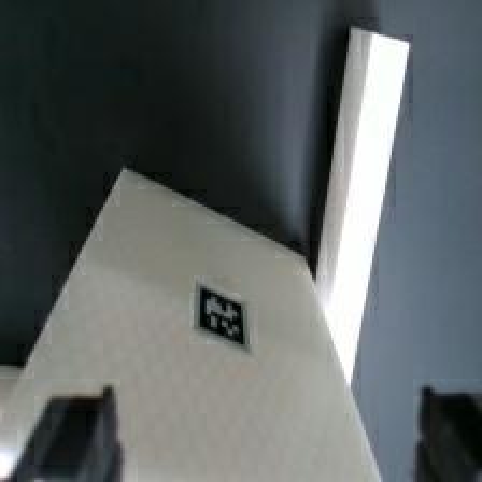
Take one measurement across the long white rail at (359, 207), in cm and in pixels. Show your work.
True size ≈ 3.4 cm
Edges: (325, 202), (379, 210)
Apparent size = √((379 - 325)² + (210 - 202)²) = 55 px
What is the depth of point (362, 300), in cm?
20.3
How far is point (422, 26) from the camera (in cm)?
20.3
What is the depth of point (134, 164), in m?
0.20
